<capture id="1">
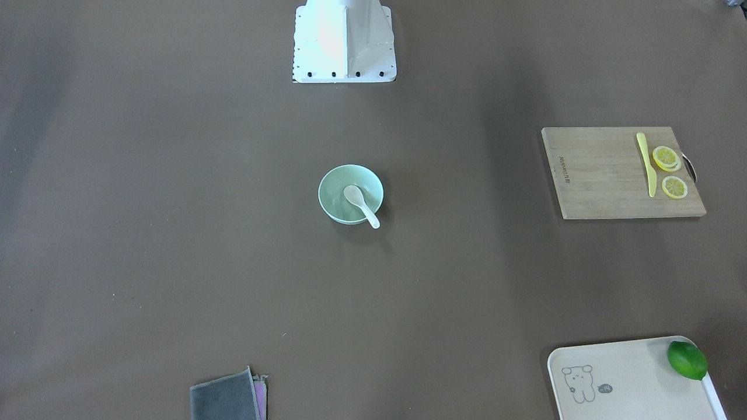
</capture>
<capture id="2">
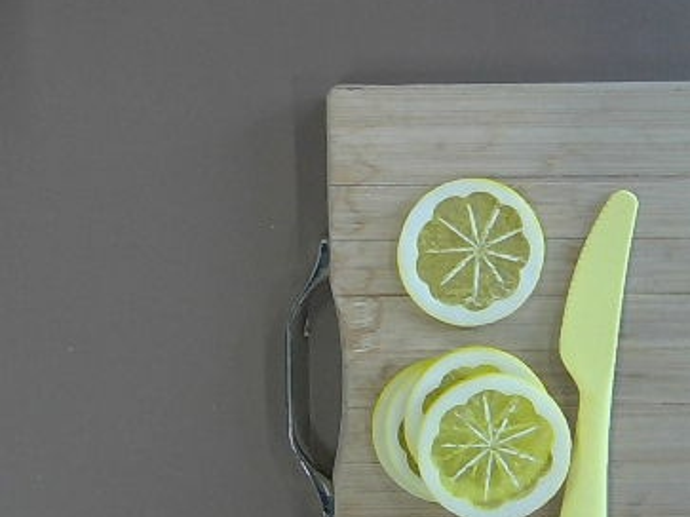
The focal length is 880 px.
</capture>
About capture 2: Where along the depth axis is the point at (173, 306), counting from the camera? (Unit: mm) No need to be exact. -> Looks like 360 mm.
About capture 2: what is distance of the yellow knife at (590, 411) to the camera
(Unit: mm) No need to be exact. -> 354 mm, roughly.
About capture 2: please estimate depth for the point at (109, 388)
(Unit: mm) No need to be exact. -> I'd say 360 mm.
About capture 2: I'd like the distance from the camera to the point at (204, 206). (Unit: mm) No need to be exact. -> I'd estimate 360 mm.
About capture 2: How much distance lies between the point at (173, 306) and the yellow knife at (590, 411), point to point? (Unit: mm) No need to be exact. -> About 170 mm apart.
